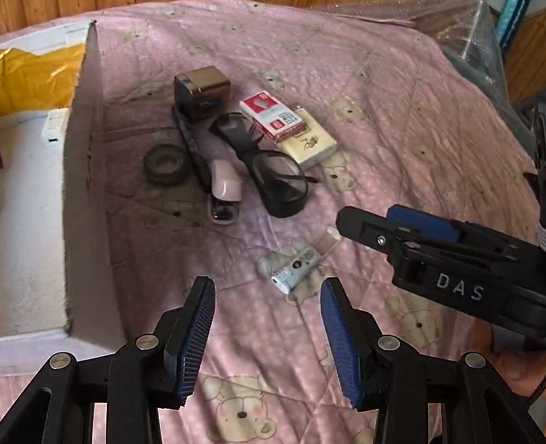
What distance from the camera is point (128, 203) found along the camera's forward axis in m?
0.262

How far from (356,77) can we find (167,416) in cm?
52.8

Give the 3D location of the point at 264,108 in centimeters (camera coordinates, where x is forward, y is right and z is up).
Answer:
(31.3, -0.9, 12.3)

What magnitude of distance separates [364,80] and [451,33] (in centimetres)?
58.9

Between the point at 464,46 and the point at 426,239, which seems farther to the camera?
the point at 464,46

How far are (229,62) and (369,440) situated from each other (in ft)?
1.603

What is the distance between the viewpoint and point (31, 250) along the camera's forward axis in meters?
0.212

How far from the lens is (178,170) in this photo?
0.940ft

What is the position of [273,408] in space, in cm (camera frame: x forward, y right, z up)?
(19.8, 0.1, -14.2)

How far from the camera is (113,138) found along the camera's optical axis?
11.66 inches

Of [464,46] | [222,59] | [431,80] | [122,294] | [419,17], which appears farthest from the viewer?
[464,46]

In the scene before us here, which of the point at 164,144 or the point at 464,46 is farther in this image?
the point at 464,46

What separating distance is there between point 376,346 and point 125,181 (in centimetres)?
27.4

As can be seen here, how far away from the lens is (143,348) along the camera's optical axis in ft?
0.242

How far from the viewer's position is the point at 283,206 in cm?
28.4

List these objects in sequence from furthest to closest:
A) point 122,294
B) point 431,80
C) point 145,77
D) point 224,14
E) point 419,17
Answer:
1. point 419,17
2. point 431,80
3. point 224,14
4. point 145,77
5. point 122,294

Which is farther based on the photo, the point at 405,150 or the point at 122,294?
the point at 405,150

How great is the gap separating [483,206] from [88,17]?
0.792 m

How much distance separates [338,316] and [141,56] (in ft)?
1.521

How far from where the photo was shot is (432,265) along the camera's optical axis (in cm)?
11.3

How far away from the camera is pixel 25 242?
0.700 ft

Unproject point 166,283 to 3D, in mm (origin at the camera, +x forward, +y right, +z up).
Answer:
(234, -87, -51)

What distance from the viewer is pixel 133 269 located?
233 mm
